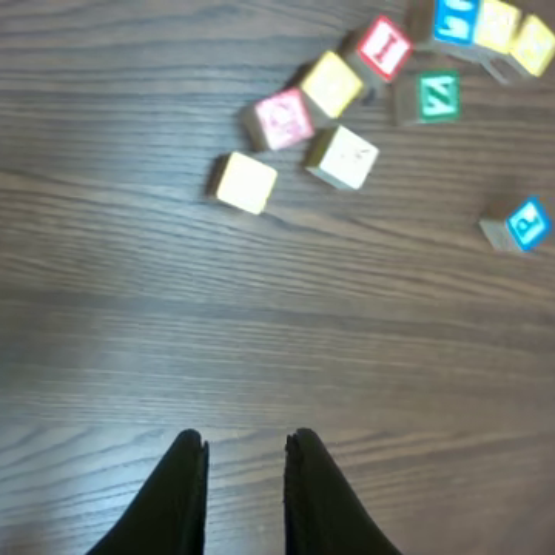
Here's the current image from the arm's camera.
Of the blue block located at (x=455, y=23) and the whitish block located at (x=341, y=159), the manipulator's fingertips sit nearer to the whitish block.
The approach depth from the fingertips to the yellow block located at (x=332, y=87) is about 25.7 cm.
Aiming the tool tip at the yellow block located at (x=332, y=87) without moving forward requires 5.7 cm right and 4.3 cm up.
